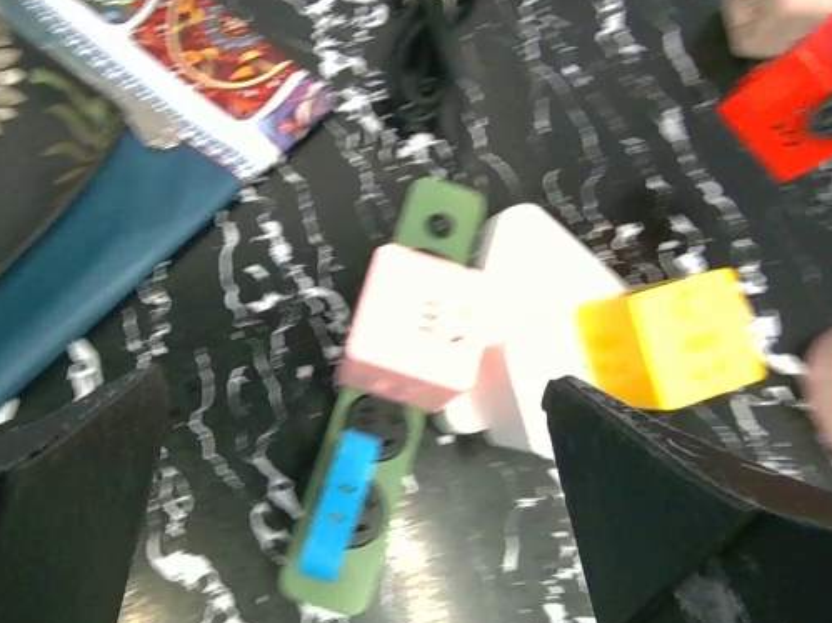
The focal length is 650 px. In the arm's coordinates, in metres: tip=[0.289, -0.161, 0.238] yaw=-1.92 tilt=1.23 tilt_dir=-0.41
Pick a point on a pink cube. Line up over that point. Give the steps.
Pink cube: pixel (416, 325)
Spot straight below the gripper: (299, 482)
Offset right in the picture ≈ 0.044 m
Offset up in the picture ≈ 0.063 m
Picture right, in the arm's axes = (cos(yaw), sin(yaw)) = (cos(-1.92), sin(-1.92)) = (-0.342, -0.940)
Picture up, in the arm's axes = (-sin(yaw), cos(yaw)) = (0.940, -0.342)
Move = offset right × picture right + offset up × picture up = 0.044 × (-0.342, -0.940) + 0.063 × (0.940, -0.342) = (0.044, -0.063) m
New position = tip + move = (0.289, -0.161) + (0.044, -0.063) = (0.333, -0.224) m
Length of the move = √(0.044² + (-0.063)²) = 0.077 m
Lined up before moving (within 0.02 m)? 0.077 ≥ 0.02, so no
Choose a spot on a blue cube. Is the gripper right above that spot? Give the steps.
Blue cube: pixel (332, 497)
Spot straight below the gripper: (299, 482)
Offset right in the picture ≈ 0.008 m
Offset up in the picture ≈ -0.014 m
Picture right, in the arm's axes = (cos(yaw), sin(yaw)) = (cos(-1.92), sin(-1.92)) = (-0.342, -0.940)
Picture up, in the arm's axes = (-sin(yaw), cos(yaw)) = (0.940, -0.342)
Move = offset right × picture right + offset up × picture up = 0.008 × (-0.342, -0.940) + (-0.014) × (0.940, -0.342) = (-0.016, -0.003) m
New position = tip + move = (0.289, -0.161) + (-0.016, -0.003) = (0.273, -0.164) m
Length of the move = √((-0.016)² + (-0.003)²) = 0.016 m
Lined up (within 0.02 m)? 0.016 < 0.02, so yes
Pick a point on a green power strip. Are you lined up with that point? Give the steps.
Green power strip: pixel (436, 220)
Spot straight below the gripper: (299, 482)
Offset right in the picture ≈ 0.072 m
Offset up in the picture ≈ 0.150 m
Picture right, in the arm's axes = (cos(yaw), sin(yaw)) = (cos(-1.92), sin(-1.92)) = (-0.342, -0.940)
Picture up, in the arm's axes = (-sin(yaw), cos(yaw)) = (0.940, -0.342)
Move = offset right × picture right + offset up × picture up = 0.072 × (-0.342, -0.940) + 0.150 × (0.940, -0.342) = (0.116, -0.119) m
New position = tip + move = (0.289, -0.161) + (0.116, -0.119) = (0.405, -0.280) m
Length of the move = √(0.116² + (-0.119)²) = 0.166 m
Lined up (within 0.02 m)? 0.166 ≥ 0.02, so no
